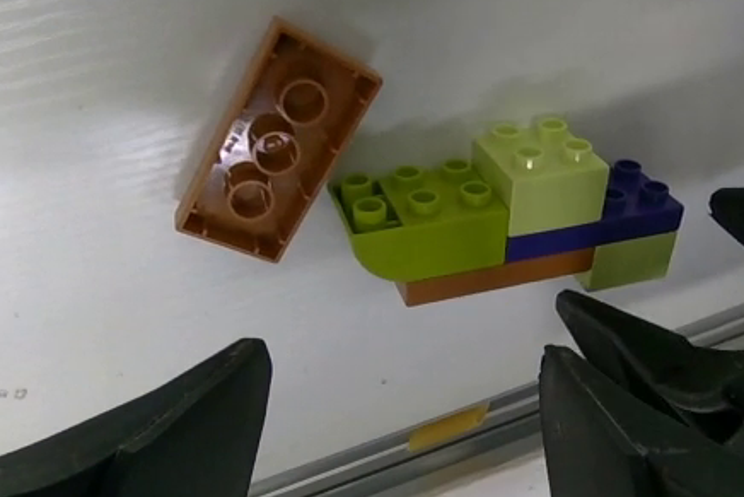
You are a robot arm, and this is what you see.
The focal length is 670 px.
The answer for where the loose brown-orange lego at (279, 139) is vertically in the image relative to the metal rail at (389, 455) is up.
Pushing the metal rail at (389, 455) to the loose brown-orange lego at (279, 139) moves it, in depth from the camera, closer
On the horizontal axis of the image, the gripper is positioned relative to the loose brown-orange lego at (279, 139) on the right.
